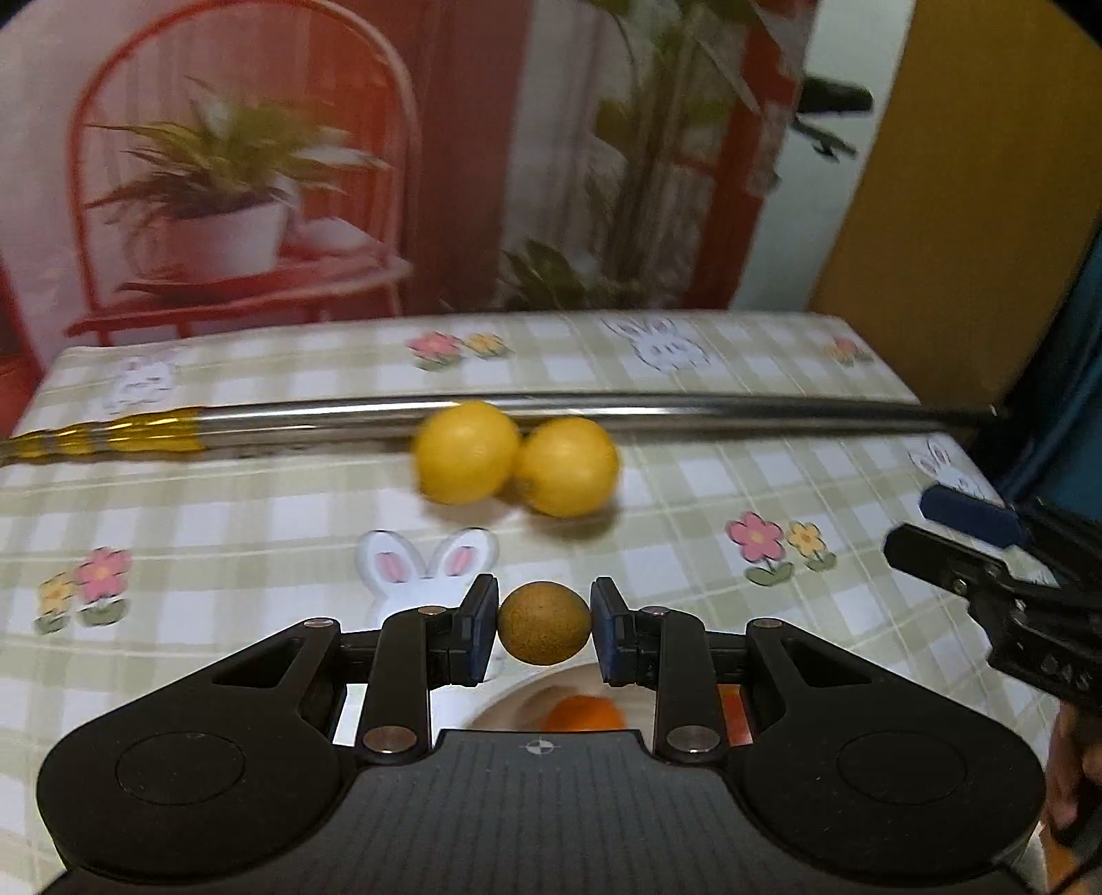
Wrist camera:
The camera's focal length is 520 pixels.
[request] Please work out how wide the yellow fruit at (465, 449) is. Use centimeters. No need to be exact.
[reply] 6 centimeters
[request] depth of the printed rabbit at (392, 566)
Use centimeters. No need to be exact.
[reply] 27 centimeters
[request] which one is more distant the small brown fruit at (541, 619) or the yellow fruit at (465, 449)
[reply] The yellow fruit
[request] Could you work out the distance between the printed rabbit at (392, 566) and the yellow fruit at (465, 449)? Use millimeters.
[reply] 75 millimeters
